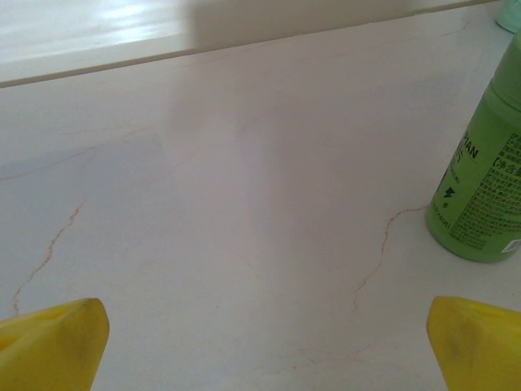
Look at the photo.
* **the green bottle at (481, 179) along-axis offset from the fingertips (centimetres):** 6.3
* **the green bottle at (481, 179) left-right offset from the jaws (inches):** right by 3.8
